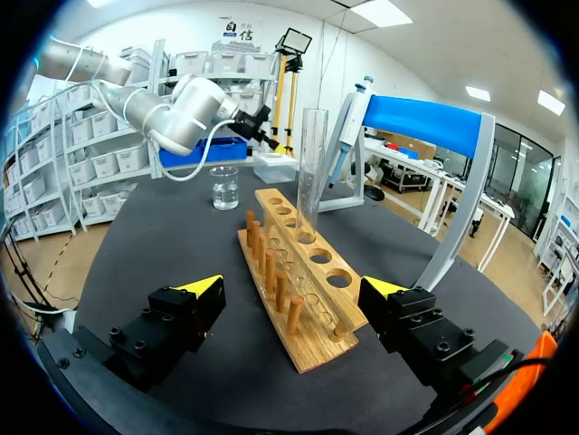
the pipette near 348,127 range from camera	301 mm
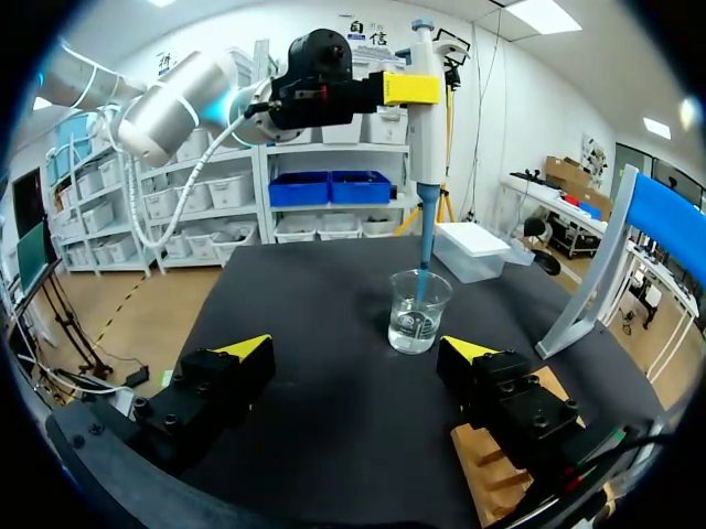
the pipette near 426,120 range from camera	147 mm
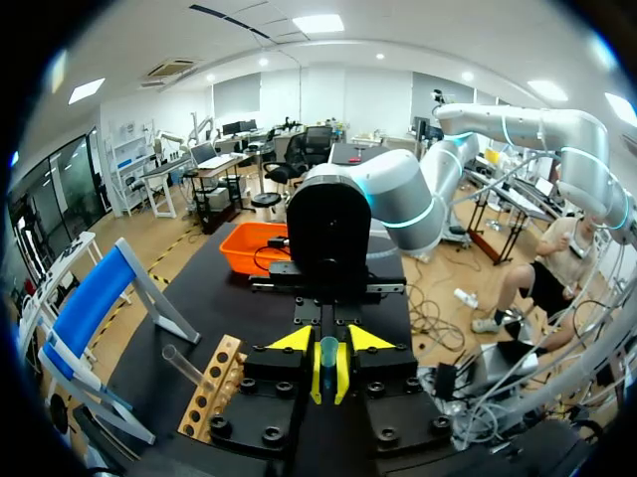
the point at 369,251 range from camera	669 mm
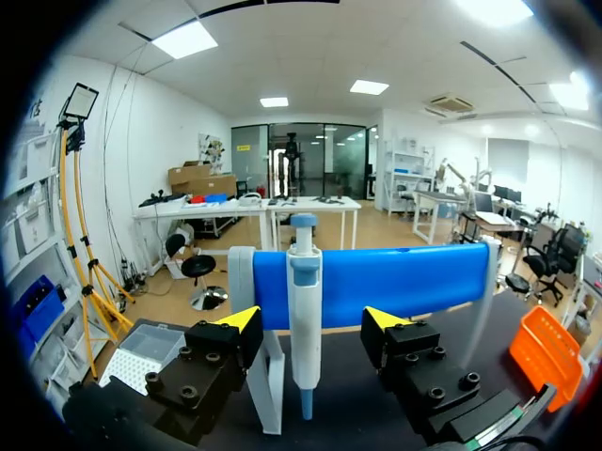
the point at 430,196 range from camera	2535 mm
